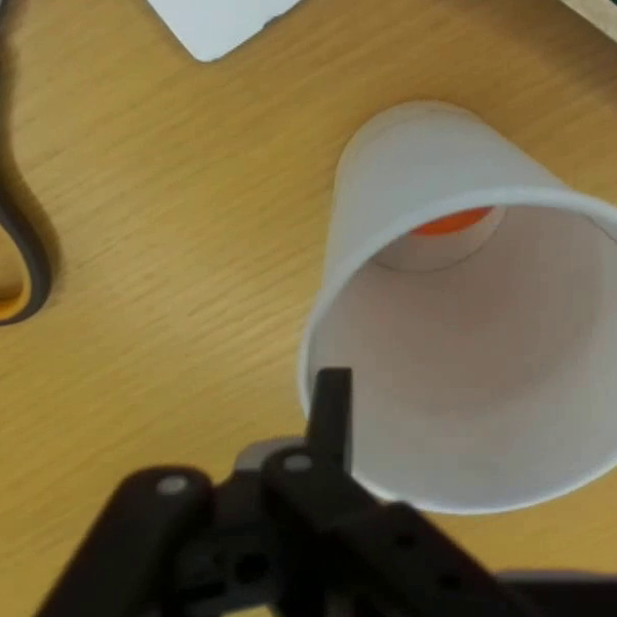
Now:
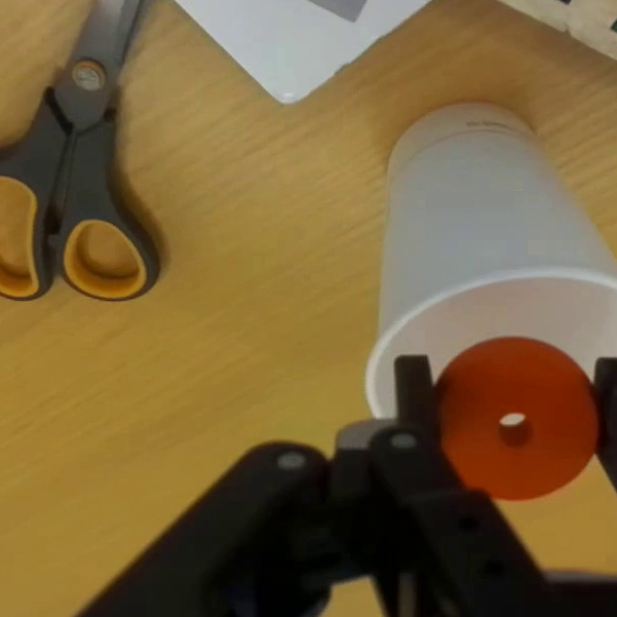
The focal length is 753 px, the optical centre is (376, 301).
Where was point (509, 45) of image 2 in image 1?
[466, 21]
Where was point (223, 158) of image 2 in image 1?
[133, 143]
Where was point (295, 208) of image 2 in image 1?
[217, 215]
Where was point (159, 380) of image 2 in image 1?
[40, 444]
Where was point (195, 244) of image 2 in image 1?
[94, 257]
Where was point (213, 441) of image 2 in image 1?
hidden
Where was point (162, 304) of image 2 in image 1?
[50, 338]
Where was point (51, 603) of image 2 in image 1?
out of view
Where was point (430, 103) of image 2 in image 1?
[377, 87]
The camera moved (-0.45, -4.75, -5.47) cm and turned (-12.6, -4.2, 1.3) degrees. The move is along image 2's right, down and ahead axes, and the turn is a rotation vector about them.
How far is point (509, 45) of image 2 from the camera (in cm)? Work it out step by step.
Match in image 1: (466, 21)
Lens distortion: small
Corrected for the turn = (466, 21) rotated by (12.6, 4.2, -1.3) degrees = (528, -196)
Parallax in y = -196 - 45 = -241 px
Pixels from centre = -196 - 301 = -497 px
Depth = (focal length × move down - pixels from centre × move ahead) / parallax = (753 × (-4.75) - (-497) × (-5.47)) / (-241) = (-3576.75 - 2718.59) / (-241) = -6295.34 / (-241) = 26.1 cm
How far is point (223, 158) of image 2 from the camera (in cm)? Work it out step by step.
Match in image 1: (133, 143)
Lens distortion: small
Corrected for the turn = (133, 143) rotated by (12.6, 4.2, -1.3) degrees = (172, -30)
Parallax in y = -30 - 158 = -188 px
Pixels from centre = -30 - 301 = -331 px
Depth = (focal length × move down - pixels from centre × move ahead) / parallax = (753 × (-4.75) - (-331) × (-5.47)) / (-188) = (-3576.75 - 1810.57) / (-188) = -5387.32 / (-188) = 28.7 cm
